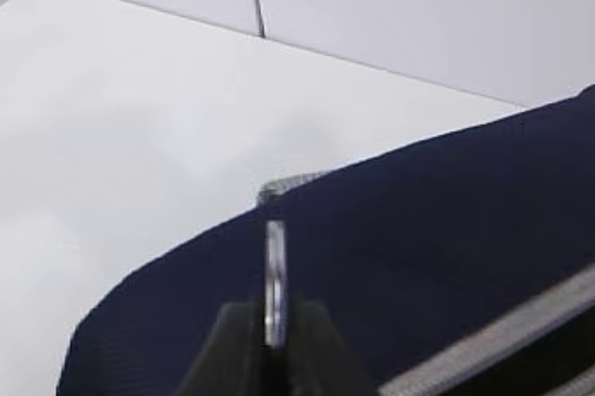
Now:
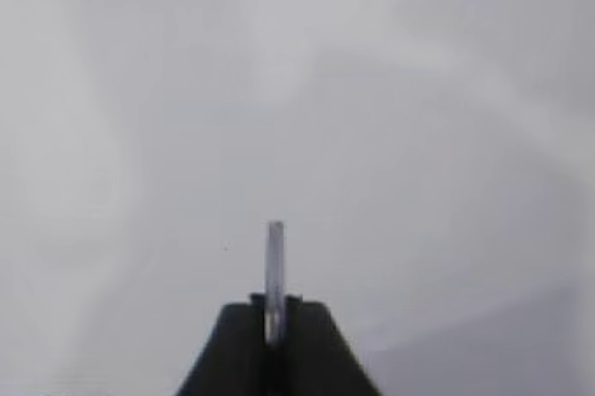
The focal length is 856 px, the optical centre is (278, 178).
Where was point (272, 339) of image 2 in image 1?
on the gripper
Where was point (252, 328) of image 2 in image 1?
on the gripper
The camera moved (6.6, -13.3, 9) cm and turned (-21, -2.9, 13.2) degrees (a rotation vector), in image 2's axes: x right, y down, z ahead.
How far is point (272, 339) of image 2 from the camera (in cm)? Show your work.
In image 1: it moves with the camera, so can't triangulate
Depth: about 10.4 cm
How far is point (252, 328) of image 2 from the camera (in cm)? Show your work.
In image 1: it moves with the camera, so can't triangulate
Depth: about 10.6 cm
